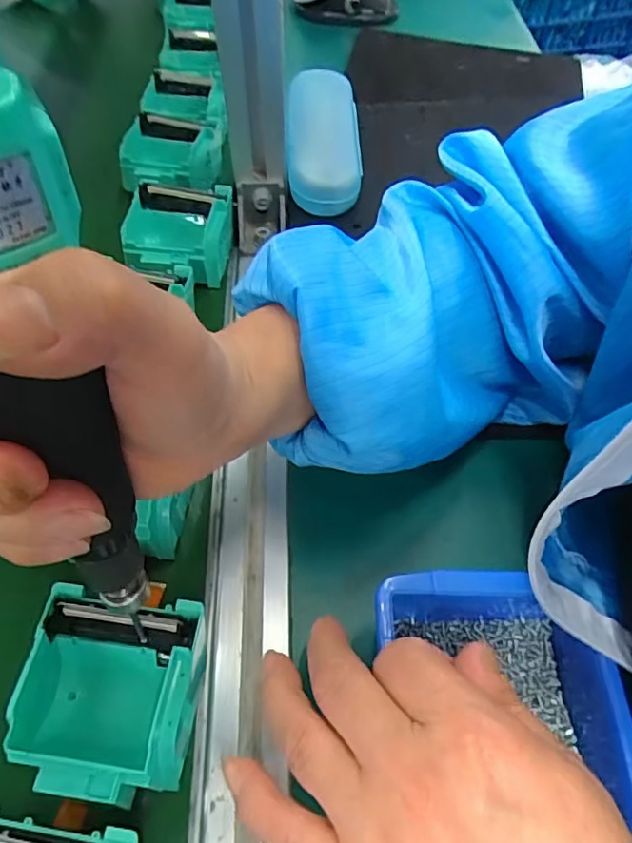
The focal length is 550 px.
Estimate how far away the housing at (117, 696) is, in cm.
25.1
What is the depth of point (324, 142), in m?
0.430
